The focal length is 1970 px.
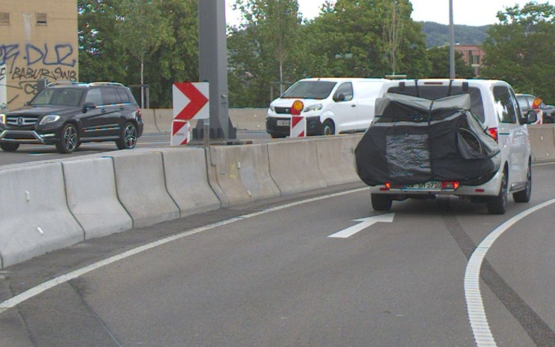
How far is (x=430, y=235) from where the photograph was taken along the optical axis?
910 inches

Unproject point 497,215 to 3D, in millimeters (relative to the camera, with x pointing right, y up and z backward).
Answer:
(3011, -570, -27102)

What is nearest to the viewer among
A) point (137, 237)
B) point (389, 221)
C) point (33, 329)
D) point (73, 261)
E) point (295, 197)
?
point (33, 329)

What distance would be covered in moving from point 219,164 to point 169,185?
2.40m

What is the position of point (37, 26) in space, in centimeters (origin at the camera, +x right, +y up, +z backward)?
(-732, 445, -6010)

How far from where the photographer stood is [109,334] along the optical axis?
13076 millimetres

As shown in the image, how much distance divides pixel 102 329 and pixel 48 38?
47.5m

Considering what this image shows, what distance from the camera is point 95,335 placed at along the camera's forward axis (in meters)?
13.0

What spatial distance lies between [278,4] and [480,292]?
185 feet

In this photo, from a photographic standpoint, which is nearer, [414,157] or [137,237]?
[137,237]

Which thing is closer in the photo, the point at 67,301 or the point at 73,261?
the point at 67,301

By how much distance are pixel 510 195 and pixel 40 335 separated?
14023 millimetres

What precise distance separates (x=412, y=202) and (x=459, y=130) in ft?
6.31

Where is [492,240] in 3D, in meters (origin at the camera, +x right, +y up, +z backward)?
(2.45, -0.76, -22.54)

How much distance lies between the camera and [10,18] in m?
59.4

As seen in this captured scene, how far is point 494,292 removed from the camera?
1647 cm

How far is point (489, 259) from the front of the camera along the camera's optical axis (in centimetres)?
1951

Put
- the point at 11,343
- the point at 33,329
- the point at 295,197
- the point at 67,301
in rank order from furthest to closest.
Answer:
the point at 295,197
the point at 67,301
the point at 33,329
the point at 11,343

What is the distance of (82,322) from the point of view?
45.4 feet

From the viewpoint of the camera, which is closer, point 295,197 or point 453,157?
point 453,157

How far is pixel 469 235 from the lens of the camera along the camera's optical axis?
76.2 ft

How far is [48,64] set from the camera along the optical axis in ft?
198

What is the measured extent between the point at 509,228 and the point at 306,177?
24.1 ft
